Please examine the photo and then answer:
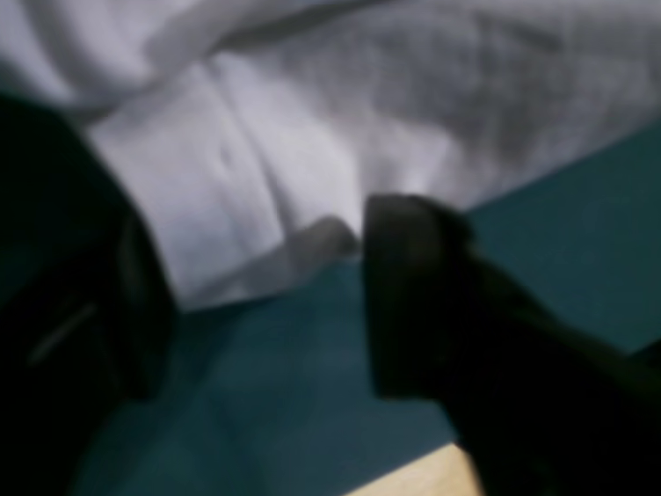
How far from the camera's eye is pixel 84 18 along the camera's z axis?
0.092 m

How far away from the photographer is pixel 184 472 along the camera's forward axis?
0.131 m

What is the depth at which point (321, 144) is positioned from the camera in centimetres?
12.2

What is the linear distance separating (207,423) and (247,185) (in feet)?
0.233

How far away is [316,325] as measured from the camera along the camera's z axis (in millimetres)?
144

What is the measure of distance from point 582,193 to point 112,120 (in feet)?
0.553

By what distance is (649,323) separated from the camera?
0.751 feet

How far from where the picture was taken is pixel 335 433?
0.156 metres

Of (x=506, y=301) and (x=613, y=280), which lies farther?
(x=613, y=280)

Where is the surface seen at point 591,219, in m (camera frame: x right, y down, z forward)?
(0.101, -0.011, 0.197)

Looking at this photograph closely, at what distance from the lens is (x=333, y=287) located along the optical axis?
0.145m

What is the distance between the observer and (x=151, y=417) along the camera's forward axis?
0.124 meters

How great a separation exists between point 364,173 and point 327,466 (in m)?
0.097

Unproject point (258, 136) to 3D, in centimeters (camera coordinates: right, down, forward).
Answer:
(-1.7, -2.6, 11.1)

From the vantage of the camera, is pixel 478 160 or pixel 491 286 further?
pixel 478 160

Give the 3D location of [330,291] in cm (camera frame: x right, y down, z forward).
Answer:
(-0.1, 1.3, 14.5)

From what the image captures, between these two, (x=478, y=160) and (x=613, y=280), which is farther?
(x=613, y=280)

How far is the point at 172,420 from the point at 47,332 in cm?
7.2

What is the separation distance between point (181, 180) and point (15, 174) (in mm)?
36

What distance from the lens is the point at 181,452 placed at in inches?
5.12

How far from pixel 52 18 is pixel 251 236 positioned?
2.30 inches

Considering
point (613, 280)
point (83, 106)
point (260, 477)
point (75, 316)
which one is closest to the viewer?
point (75, 316)

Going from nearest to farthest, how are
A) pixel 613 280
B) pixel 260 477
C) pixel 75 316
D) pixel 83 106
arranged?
pixel 75 316, pixel 83 106, pixel 260 477, pixel 613 280
